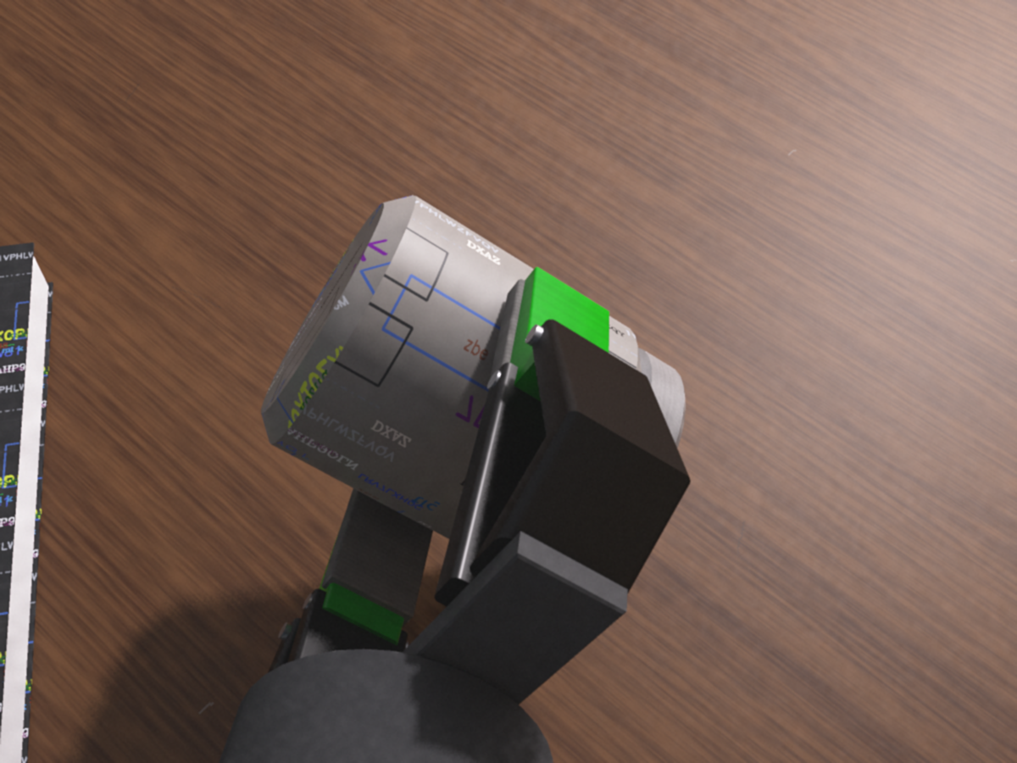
Please report the distance between the lens and the point at x=13, y=632.
334 millimetres
Compute the depth of the point at x=304, y=324 in camera coordinates.
319 millimetres
What's the spatial distance between the point at x=13, y=632 and the point at x=334, y=689?
185 millimetres
